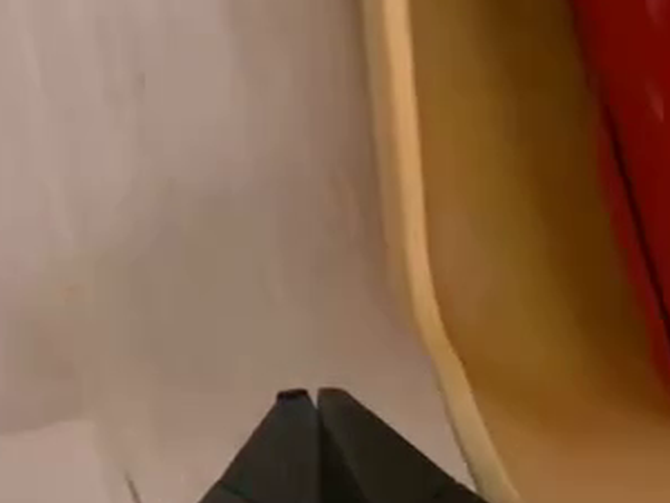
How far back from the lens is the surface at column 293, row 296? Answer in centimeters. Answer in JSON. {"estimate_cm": 14.7}
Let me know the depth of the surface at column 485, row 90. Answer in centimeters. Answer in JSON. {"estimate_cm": 14.9}
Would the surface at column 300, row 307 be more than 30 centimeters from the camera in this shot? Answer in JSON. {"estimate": false}
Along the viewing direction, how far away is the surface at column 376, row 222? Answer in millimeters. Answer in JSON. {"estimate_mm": 150}
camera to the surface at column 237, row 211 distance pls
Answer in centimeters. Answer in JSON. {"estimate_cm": 14.5}
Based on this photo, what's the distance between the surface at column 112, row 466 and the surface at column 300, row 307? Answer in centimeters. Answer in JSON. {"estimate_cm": 5.1}
